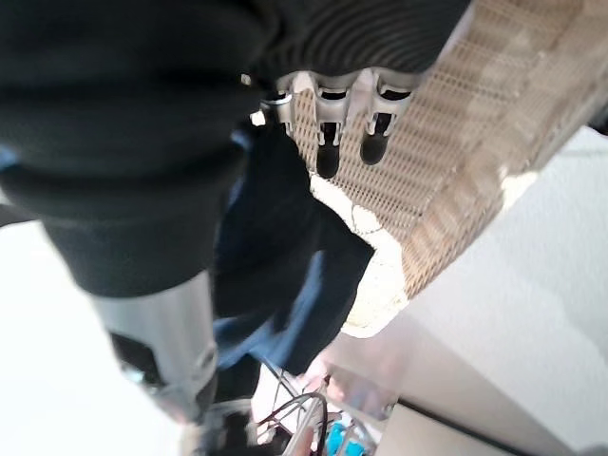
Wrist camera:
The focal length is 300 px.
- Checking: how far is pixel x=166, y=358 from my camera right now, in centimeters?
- 7.7 centimeters
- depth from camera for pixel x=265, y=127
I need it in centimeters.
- 14.2 centimeters
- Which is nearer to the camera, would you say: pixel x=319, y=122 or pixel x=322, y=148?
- pixel x=319, y=122
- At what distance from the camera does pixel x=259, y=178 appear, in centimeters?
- 14.0 centimeters
